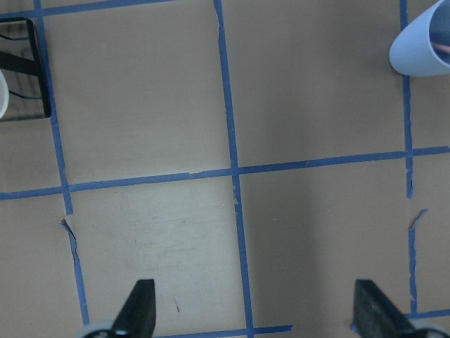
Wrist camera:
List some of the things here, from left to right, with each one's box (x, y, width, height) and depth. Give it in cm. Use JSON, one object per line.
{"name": "white plate", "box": [0, 71, 9, 47], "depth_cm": 37.3}
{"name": "black wire rack", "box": [0, 18, 51, 104], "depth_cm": 40.3}
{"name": "light blue cup", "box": [390, 0, 60, 77], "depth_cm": 34.3}

